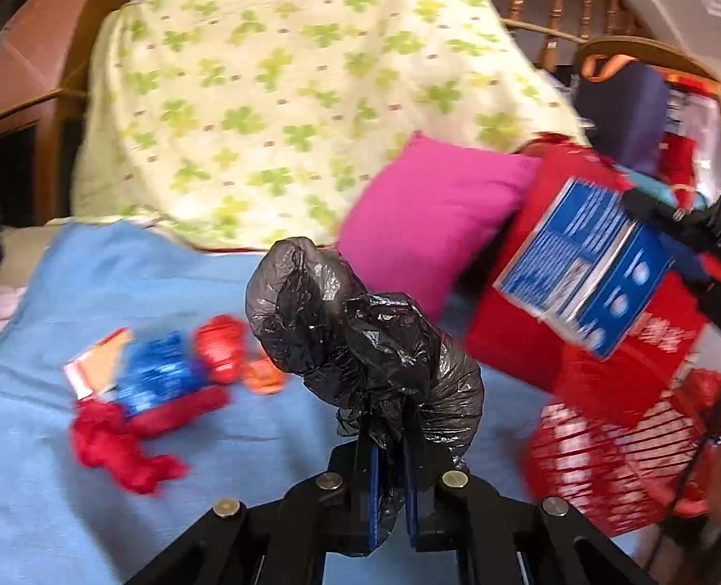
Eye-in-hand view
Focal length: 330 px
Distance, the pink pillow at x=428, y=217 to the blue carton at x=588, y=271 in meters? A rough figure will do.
approx. 0.40 meters
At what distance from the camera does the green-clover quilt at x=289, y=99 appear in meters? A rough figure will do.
approx. 0.86 meters
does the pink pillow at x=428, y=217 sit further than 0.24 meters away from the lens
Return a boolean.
true
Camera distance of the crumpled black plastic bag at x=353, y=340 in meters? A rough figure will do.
approx. 0.09 meters
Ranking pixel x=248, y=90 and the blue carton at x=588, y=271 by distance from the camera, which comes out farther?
pixel x=248, y=90
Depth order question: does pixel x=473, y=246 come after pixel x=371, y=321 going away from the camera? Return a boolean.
true
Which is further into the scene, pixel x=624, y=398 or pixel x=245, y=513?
pixel x=624, y=398
